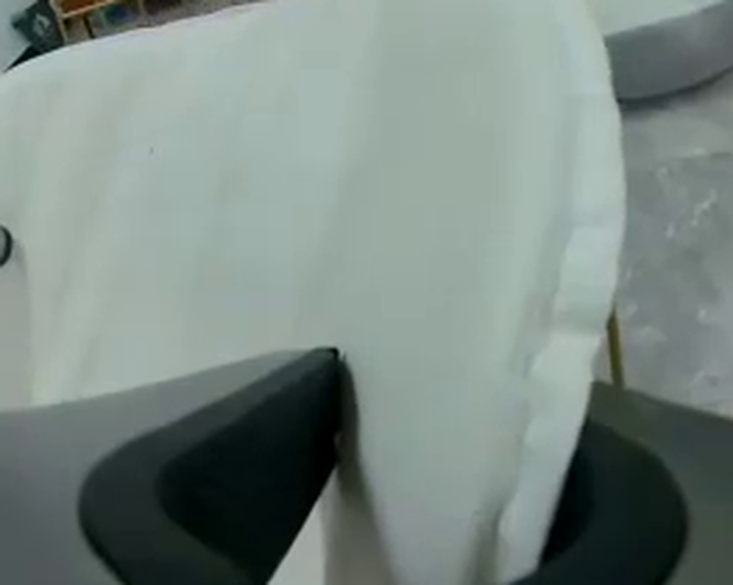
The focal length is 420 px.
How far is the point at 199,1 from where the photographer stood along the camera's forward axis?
1.524m

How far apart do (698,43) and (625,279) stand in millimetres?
445

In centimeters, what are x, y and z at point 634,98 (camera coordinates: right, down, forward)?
(52.8, -34.6, 66.9)

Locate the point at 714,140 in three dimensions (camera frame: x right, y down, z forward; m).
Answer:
(0.641, -0.232, 0.598)

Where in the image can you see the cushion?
(302, 201)

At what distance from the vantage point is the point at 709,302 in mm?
548

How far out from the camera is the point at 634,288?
1.967 feet

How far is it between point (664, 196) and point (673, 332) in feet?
0.761

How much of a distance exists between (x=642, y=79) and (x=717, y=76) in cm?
21.5

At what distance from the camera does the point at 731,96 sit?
23.72 inches

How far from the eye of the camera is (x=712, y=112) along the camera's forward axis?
61.1 centimetres

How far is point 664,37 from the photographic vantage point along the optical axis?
52.5cm

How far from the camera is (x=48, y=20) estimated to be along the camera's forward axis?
1851mm

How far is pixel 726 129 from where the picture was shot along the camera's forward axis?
59.3cm

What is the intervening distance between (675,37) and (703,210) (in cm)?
30.4
